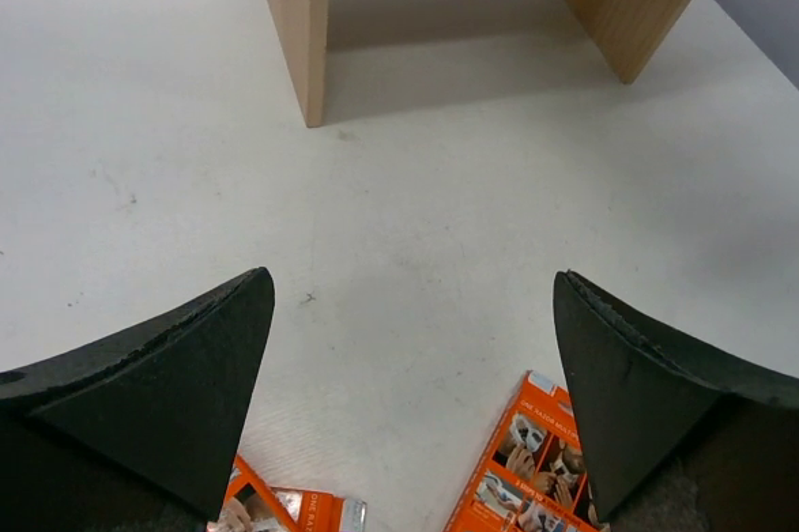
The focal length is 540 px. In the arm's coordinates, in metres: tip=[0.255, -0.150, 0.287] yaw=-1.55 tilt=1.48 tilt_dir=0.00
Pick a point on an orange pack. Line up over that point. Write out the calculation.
Orange pack: at (527, 490)
Going straight down, the gripper lands at: (346, 456)
Error right in the picture: about 0.123 m
Error up in the picture: about -0.020 m
Picture right, in the arm's axes = (cos(yaw), sin(yaw)) = (cos(-1.55), sin(-1.55)) = (0.021, -1.000)
Picture up, in the arm's axes = (-sin(yaw), cos(yaw)) = (1.000, 0.021)
Move = error right * picture right + error up * picture up = 0.123 * (0.021, -1.000) + (-0.020) * (1.000, 0.021) = (-0.017, -0.123) m
Target = tip + move = (0.255, -0.150) + (-0.017, -0.123) = (0.238, -0.273) m
Distance to move = sqrt((-0.017)^2 + (-0.123)^2) = 0.124 m
Lined up to begin with (within 0.02 m)? 0.124 >= 0.02, so no
